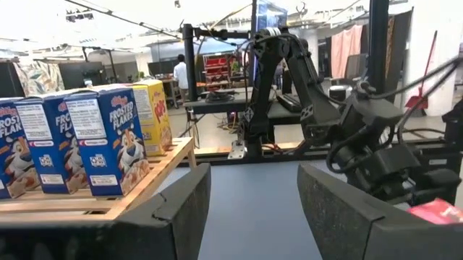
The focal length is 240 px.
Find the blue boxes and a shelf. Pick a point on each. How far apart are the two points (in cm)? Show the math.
Blue boxes: pixel (108, 137), depth ≈ 25.4 cm
Shelf: pixel (145, 189), depth ≈ 29.4 cm
Offset in the image plane ≈ 7.1 cm
Depth offset = 29.4 - 25.4 = 4.0 cm
Total distance = √(offset in the image plane² + depth offset²) = √(7.1² + 4.0²) = 8.1 cm
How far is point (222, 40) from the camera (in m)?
1.285
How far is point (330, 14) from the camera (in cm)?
506.1
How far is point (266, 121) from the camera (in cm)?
71.3
